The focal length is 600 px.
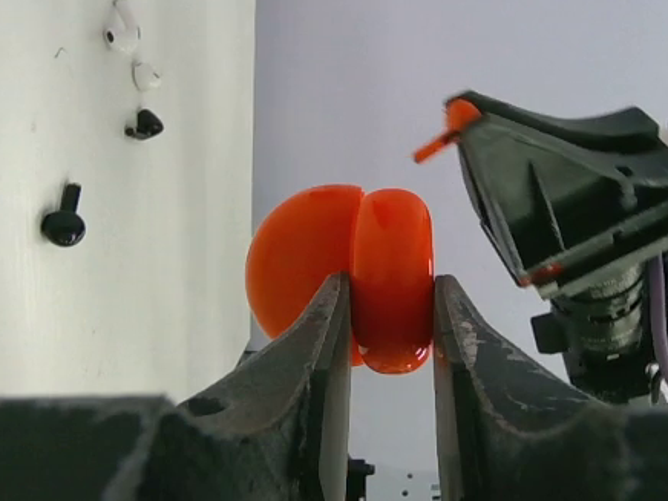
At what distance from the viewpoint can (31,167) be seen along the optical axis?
0.249 meters

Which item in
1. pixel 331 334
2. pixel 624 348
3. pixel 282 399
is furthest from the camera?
pixel 624 348

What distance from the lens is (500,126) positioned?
0.764 feet

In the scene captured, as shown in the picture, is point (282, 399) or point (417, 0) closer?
point (282, 399)

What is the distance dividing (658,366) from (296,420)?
0.330m

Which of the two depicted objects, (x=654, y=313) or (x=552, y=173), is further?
(x=654, y=313)

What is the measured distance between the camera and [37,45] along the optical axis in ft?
0.806

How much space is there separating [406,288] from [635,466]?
0.101 m

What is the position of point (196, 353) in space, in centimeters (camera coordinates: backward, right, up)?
(-53.5, -11.6, -8.7)

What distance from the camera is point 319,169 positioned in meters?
0.834

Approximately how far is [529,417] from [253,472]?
3.3 centimetres

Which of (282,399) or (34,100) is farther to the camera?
(34,100)

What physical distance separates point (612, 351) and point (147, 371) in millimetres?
291

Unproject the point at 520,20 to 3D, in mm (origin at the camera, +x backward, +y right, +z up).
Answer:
(-776, 255, 315)

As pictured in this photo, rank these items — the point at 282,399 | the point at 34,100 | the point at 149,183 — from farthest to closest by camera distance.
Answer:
the point at 149,183 > the point at 34,100 > the point at 282,399

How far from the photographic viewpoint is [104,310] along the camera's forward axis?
1.092ft

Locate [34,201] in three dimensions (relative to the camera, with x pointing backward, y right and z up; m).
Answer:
(-0.253, -0.120, 0.020)

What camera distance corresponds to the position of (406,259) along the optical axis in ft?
0.451

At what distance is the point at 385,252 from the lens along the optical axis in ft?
0.452

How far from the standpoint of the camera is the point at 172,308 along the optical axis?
457mm

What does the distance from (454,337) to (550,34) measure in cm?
79.5

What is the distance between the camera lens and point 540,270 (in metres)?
0.269
